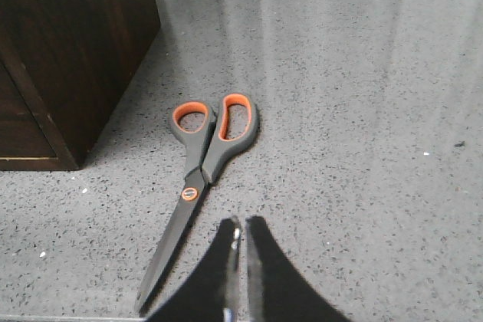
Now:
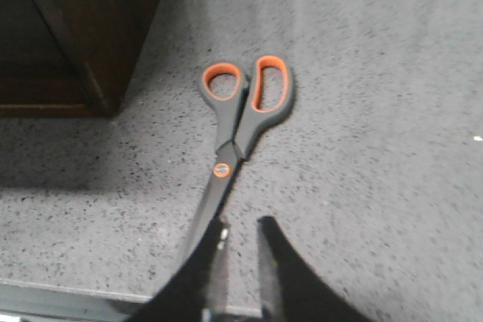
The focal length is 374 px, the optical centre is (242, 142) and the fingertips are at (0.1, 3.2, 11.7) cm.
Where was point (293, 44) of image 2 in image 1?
[256, 85]
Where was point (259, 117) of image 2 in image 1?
[225, 146]
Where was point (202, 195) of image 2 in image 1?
[171, 219]
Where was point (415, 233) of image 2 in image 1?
[373, 238]
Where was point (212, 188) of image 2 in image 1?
[180, 211]
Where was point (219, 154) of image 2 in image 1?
[187, 180]
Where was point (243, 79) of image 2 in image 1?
[210, 114]
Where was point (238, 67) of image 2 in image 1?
[206, 105]
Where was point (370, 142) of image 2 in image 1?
[328, 163]
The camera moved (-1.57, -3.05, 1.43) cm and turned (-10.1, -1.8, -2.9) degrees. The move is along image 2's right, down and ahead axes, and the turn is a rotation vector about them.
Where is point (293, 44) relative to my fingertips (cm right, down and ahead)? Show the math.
Match in image 1: (256, 85)
Lens distortion: small
Without the rotation = (256, 85) rotated by (10.1, 1.8, 2.9) degrees = (273, 16)
Disparity in y = 16 - 44 = -28 px
Pixels from centre = 16 - 142 = -126 px
Depth = (focal length · move down - pixels from centre · move ahead) / disparity = (374 · (-3.05) - (-126) · 1.43) / (-28) = (-1140.7 - (-180.18)) / (-28) = -960.52 / (-28) = 34.3 cm
Right of the camera = (x - centre x) · depth / focal length = (293 - 242) · 34.3 / 374 = 4.7 cm
Down from the camera = (y - centre y) · depth / focal length = (44 - 142) · 34.3 / 374 = -9.0 cm
From the fingertips = (right, down, depth) - fingertips = (4.7, -9.0, 34.3) - (0.1, 3.2, 11.7) = (4.6, -12.2, 22.6) cm
If I closed now, would that point be between the fingertips? no
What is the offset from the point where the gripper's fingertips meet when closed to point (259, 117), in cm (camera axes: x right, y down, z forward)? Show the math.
Match in image 1: (225, 146)
Lens distortion: small
Without the rotation = (225, 146) rotated by (10.1, 1.8, 2.9) degrees = (238, 79)
Disparity in y = 79 - 117 = -38 px
Pixels from centre = 79 - 142 = -63 px
Depth = (focal length · move down - pixels from centre · move ahead) / disparity = (374 · (-3.05) - (-63) · 1.43) / (-38) = (-1140.7 - (-90.09)) / (-38) = -1050.61 / (-38) = 27.6 cm
Right of the camera = (x - centre x) · depth / focal length = (259 - 242) · 27.6 / 374 = 1.3 cm
Down from the camera = (y - centre y) · depth / focal length = (117 - 142) · 27.6 / 374 = -1.8 cm
From the fingertips = (right, down, depth) - fingertips = (1.3, -1.8, 27.6) - (0.1, 3.2, 11.7) = (1.2, -5.0, 15.9) cm
If I closed now, would that point be between the fingertips? no
